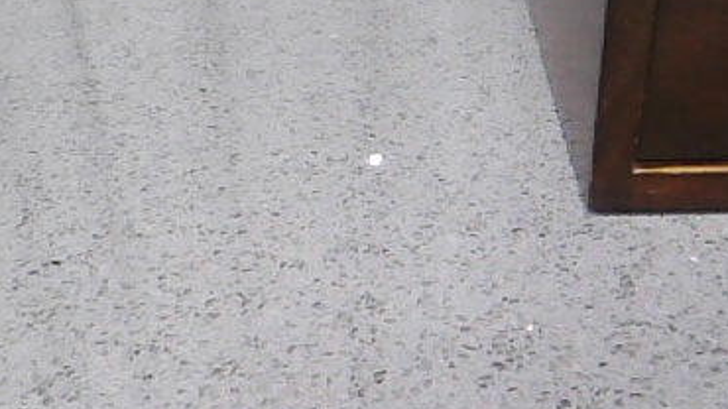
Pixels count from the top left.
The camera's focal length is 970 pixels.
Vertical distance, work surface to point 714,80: 4 cm
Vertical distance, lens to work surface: 15 cm
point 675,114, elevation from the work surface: 3 cm
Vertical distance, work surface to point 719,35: 5 cm
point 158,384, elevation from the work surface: 0 cm
